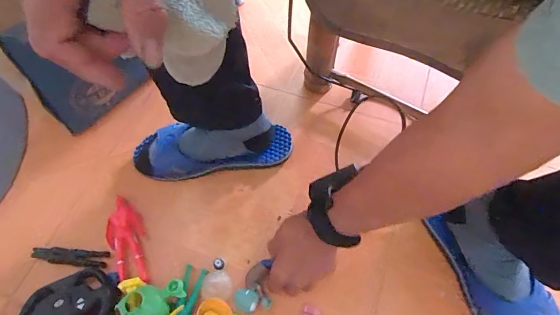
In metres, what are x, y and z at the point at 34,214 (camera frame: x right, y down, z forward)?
(-0.401, 0.094, 0.560)

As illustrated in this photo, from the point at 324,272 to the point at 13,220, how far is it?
0.50 metres

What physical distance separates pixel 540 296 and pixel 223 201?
460 mm

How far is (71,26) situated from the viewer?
196 mm

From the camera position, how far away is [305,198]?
0.59 m

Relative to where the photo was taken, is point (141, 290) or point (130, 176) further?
point (130, 176)

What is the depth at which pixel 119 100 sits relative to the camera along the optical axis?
2.108 feet

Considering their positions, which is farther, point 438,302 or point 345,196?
point 438,302

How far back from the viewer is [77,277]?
0.50m

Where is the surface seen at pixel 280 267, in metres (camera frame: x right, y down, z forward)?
(0.000, 0.138, 0.443)

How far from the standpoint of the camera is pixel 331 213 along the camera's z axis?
372 millimetres

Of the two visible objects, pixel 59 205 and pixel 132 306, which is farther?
pixel 59 205

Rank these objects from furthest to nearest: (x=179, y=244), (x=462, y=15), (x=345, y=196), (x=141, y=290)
1. (x=179, y=244)
2. (x=141, y=290)
3. (x=462, y=15)
4. (x=345, y=196)

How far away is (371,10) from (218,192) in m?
0.36

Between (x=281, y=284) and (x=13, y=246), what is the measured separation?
16.49 inches

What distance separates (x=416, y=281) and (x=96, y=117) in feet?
1.98

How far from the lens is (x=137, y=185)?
599 millimetres

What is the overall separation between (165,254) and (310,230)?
0.829ft

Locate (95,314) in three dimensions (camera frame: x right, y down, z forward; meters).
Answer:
(-0.254, 0.216, 0.476)

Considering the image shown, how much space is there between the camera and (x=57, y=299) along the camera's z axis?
475 millimetres

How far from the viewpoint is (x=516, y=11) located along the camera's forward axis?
38.6 centimetres

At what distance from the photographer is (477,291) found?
1.592ft

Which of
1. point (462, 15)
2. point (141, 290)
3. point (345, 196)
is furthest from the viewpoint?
point (141, 290)
